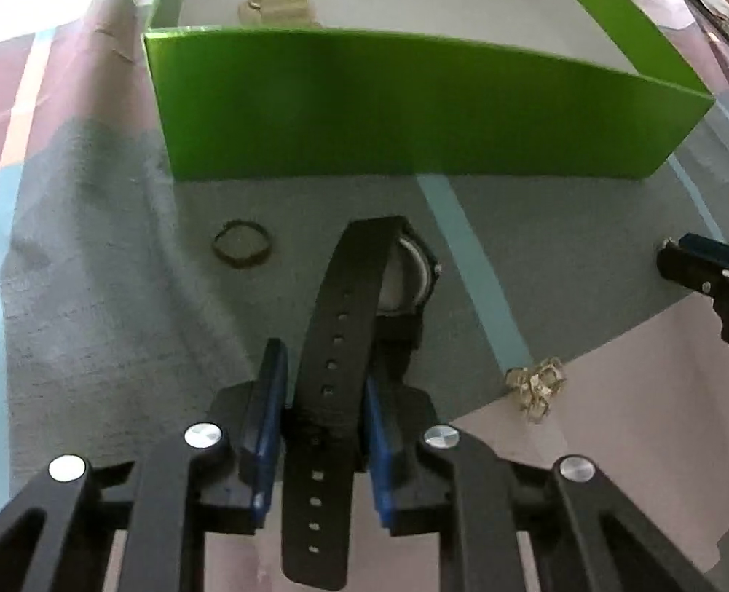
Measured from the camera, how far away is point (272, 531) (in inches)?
4.87

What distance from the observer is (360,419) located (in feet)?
0.325

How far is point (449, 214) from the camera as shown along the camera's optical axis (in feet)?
0.619

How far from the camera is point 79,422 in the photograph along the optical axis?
4.76 inches

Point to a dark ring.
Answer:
(240, 242)

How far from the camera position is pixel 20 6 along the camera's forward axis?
0.640ft

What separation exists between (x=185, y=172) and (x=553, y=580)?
0.175m

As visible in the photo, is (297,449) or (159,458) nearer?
(159,458)

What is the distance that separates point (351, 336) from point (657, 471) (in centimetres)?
16.2

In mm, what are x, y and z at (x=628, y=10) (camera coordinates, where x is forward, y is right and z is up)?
(210, 180, 175)

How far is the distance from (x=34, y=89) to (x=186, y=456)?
0.219m

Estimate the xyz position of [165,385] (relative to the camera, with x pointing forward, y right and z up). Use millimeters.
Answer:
(133, -63, -31)

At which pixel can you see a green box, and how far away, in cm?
(422, 119), 16.0 cm

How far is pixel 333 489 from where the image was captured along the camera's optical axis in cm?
9.4

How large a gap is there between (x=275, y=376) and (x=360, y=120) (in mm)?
100

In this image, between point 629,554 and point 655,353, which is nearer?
point 629,554

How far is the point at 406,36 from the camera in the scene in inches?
4.83

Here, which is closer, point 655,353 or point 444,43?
point 444,43

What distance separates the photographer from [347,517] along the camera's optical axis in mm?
94

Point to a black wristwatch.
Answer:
(357,315)
